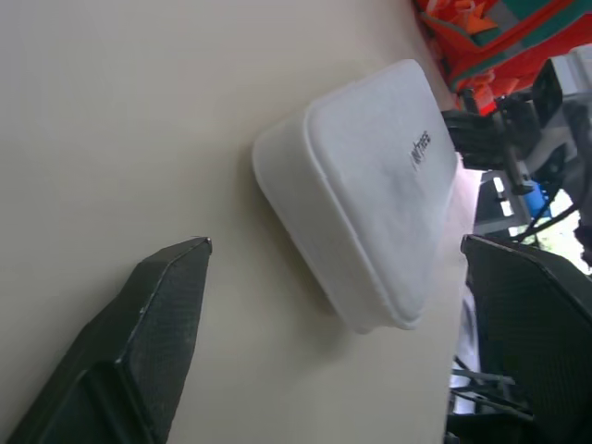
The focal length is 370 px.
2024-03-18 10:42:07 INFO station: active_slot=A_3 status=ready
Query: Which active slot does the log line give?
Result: A_3
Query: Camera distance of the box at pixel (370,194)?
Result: 114 millimeters
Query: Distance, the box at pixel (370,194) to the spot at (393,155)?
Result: 36 millimeters
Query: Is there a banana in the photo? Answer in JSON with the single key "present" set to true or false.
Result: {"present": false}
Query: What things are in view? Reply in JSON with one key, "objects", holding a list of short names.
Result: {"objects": ["white case", "pale tabletop", "black gripper", "robot arm", "red and green item"]}
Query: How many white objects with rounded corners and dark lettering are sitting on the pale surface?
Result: One
